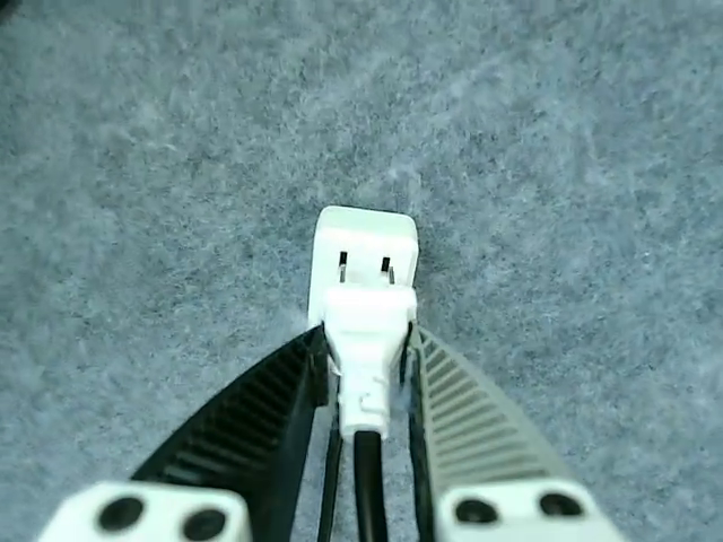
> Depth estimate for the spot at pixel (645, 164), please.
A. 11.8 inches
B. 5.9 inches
B
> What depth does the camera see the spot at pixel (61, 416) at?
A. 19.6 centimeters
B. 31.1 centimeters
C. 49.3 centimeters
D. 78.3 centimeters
A
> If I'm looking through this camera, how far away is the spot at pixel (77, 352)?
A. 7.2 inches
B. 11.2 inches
A
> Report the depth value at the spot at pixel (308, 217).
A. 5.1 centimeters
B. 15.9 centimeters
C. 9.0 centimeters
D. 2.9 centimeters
B
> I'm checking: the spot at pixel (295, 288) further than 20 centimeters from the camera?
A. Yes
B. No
B
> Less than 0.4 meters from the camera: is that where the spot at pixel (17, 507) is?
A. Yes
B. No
A
